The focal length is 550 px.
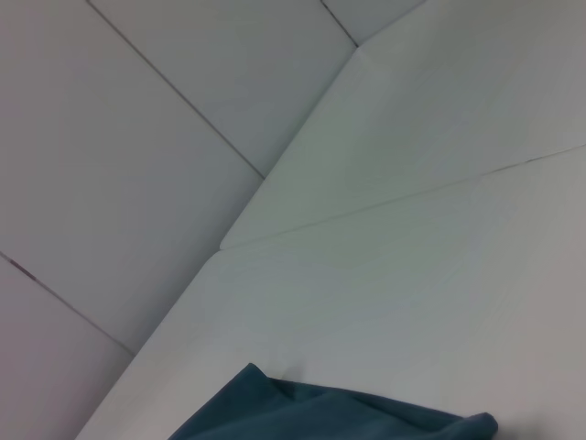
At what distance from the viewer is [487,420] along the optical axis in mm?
310

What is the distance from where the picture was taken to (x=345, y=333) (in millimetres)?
494

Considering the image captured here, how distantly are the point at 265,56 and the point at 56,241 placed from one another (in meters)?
0.518

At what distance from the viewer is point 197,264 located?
97.5cm

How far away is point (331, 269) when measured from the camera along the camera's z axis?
0.598 meters

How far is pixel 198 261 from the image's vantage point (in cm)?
97.7

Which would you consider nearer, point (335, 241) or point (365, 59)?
point (335, 241)

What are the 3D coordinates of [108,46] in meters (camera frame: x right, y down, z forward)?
(-0.308, -0.286, 0.909)

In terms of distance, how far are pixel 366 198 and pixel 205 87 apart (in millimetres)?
472

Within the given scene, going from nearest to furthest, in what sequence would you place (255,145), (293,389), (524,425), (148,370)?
(524,425) → (293,389) → (148,370) → (255,145)

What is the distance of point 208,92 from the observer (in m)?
1.007

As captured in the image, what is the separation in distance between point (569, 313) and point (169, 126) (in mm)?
767

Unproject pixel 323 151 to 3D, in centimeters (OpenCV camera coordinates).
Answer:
(4.2, -11.6, 90.9)

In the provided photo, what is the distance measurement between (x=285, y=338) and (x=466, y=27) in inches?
22.26

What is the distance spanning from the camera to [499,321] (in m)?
0.373

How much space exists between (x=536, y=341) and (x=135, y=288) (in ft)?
2.315

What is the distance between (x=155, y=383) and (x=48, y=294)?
0.241 meters

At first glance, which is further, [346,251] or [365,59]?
[365,59]

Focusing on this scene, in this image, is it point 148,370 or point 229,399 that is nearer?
point 229,399

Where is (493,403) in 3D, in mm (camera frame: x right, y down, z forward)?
(115, 107, 330)

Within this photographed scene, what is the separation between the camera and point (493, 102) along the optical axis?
23.95 inches

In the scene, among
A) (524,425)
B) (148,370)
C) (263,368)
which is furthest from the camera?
(148,370)

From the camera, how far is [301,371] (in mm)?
500
